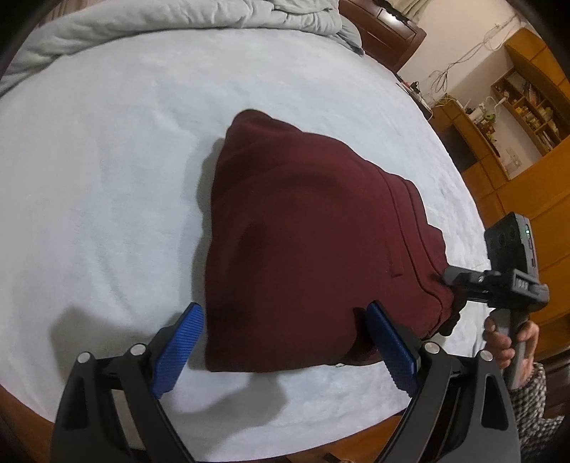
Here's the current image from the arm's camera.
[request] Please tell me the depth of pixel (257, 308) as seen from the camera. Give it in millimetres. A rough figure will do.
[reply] 104 mm.
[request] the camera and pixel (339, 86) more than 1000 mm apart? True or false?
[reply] False.
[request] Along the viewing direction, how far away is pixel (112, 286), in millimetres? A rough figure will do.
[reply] 114 mm.
